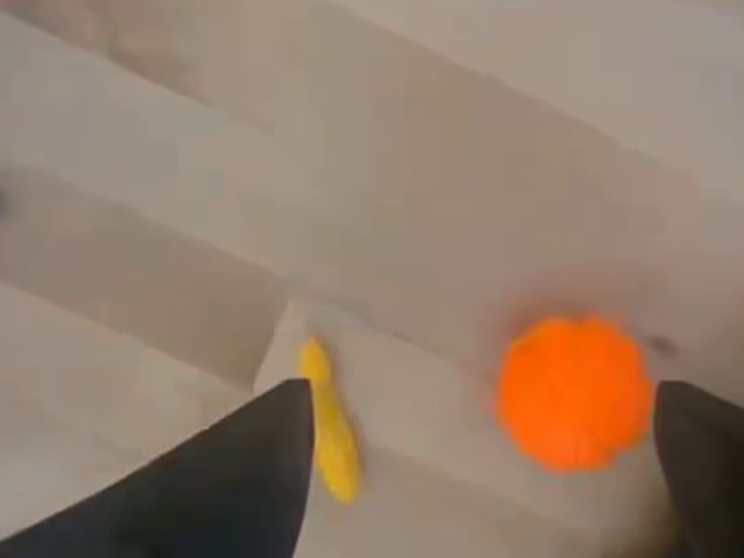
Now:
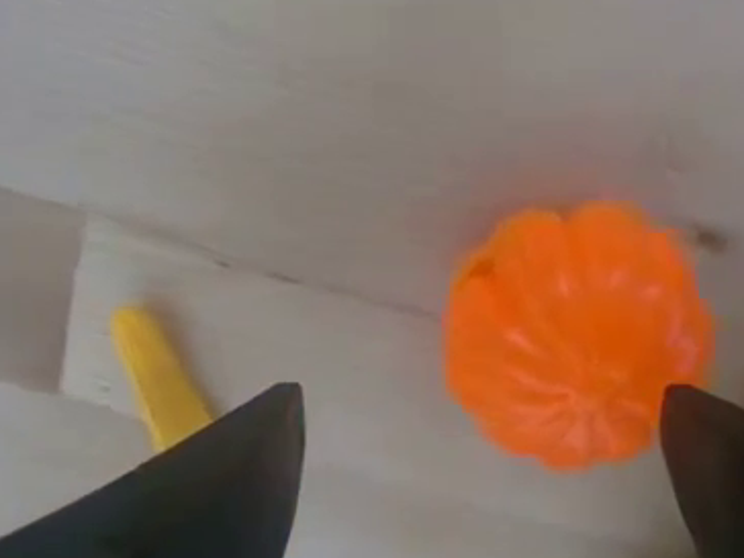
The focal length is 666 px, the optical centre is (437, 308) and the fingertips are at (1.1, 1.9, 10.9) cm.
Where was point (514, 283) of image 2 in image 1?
[542, 358]
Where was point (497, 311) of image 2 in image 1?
[532, 374]
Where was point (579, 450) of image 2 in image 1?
[571, 461]
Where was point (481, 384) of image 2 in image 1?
[518, 415]
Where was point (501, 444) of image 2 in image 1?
[527, 453]
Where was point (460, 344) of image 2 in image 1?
[508, 390]
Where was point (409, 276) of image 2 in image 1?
[476, 347]
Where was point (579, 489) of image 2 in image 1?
[568, 486]
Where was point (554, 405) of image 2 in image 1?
[558, 426]
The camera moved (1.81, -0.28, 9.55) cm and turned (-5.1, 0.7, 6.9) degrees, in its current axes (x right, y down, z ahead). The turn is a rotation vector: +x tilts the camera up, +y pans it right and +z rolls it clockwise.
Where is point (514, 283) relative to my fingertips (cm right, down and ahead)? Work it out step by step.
Same point in image 1: (542, 358)
Lens distortion: small
With the camera's turn undone = (542, 358) rotated by (5.1, -0.7, -6.9) degrees = (535, 286)
Shift in x = 535 − 514 = 21 px
Pixels from centre = 535 − 437 = 98 px
Depth = (focal length × move right − pixels from centre × move ahead) / shift = (666 × 1.81 − 98 × 9.55) / 21 = (1205.46 − 935.9) / 21 = 269.56 / 21 = 12.8 cm
Right of the camera = (x − centre x) × depth / focal length = (514 − 437) × 12.8 / 666 = 1.5 cm
Down from the camera = (y − centre y) × depth / focal length = (283 − 308) × 12.8 / 666 = -0.5 cm
From the fingertips = (right, down, depth) − fingertips = (1.5, -0.5, 12.8) − (1.1, 1.9, 10.9) = (0.4, -2.4, 1.9) cm
Would the fingertips close on that exact spot? no
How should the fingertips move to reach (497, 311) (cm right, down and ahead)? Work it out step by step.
Same point in image 1: (532, 374)
Lens distortion: small
With the camera's turn undone = (532, 374) rotated by (5.1, -0.7, -6.9) degrees = (527, 303)
Shift in x = 527 − 497 = 30 px
Pixels from centre = 527 − 437 = 90 px
Depth = (focal length × move right − pixels from centre × move ahead) / shift = (666 × 1.81 − 90 × 9.55) / 30 = (1205.46 − 859.5) / 30 = 345.96 / 30 = 11.5 cm
Right of the camera = (x − centre x) × depth / focal length = (497 − 437) × 11.5 / 666 = 1.0 cm
Down from the camera = (y − centre y) × depth / focal length = (311 − 308) × 11.5 / 666 = 0.1 cm
From the fingertips = (right, down, depth) − fingertips = (1.0, 0.1, 11.5) − (1.1, 1.9, 10.9) = (-0.1, -1.8, 0.6) cm
Would the fingertips close on that exact spot? maybe
